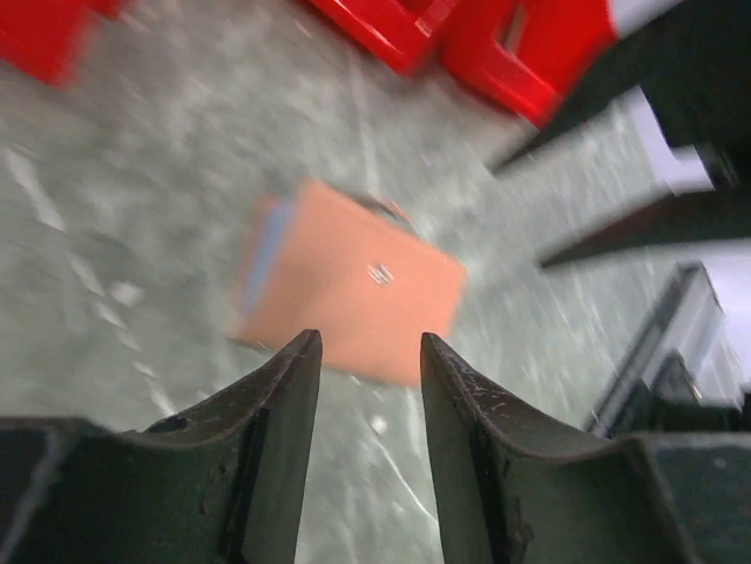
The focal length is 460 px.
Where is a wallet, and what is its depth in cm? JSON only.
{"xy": [335, 267], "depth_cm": 20.5}
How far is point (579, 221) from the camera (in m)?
0.428
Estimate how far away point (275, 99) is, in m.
0.242
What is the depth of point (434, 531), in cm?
26.3
